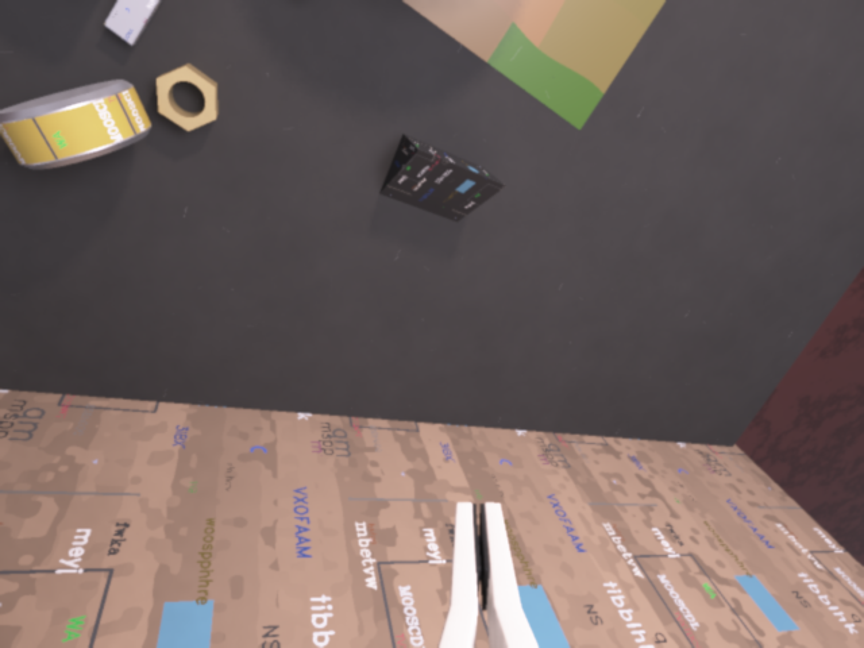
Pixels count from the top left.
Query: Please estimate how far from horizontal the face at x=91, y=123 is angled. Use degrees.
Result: 28
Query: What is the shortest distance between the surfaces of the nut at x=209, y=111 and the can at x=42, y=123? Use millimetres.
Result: 10
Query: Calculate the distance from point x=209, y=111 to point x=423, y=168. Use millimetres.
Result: 165
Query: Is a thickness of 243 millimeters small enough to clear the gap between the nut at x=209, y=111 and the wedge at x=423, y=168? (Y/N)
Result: N
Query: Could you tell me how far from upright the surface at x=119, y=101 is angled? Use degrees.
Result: 29
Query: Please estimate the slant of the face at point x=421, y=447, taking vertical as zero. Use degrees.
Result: 0
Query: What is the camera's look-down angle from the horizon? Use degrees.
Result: 56
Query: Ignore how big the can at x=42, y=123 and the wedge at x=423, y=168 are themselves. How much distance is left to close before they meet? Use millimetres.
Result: 182
